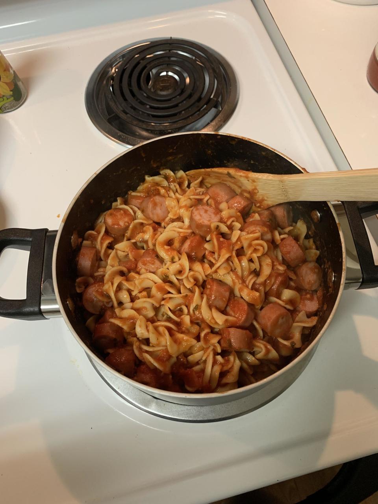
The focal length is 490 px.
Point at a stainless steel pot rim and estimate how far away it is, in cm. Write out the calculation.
Location: (193, 395)
Endpoints: (56, 236), (318, 340)
Apparent span = √((318 - 56)² + (340 - 236)²) = 282 px
Real span ≈ 22.6 cm
Distance from the camera = focal length · real span / apparent span = 490 · 22.6 / 282 = 39.3 cm
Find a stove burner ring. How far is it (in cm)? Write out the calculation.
Location: (161, 90)
Endpoints: (86, 100), (235, 81)
Apparent span = √((235 - 86)² + (100 - 81)²) = 150 px
Real span ≈ 18.6 cm
Distance from the camera = focal length · real span / apparent span = 490 · 18.6 / 150 = 60.8 cm
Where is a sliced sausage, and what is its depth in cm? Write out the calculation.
Location: (275, 320)
Endpoints: (264, 308), (286, 333)
Apparent span = √((286 - 264)² + (333 - 308)²) = 33 px
Real span ≈ 3.3 cm
Distance from the camera = focal length · real span / apparent span = 490 · 3.3 / 33 = 49.0 cm
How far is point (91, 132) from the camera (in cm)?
58.8
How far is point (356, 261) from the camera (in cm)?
43.7
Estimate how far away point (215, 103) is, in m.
0.588
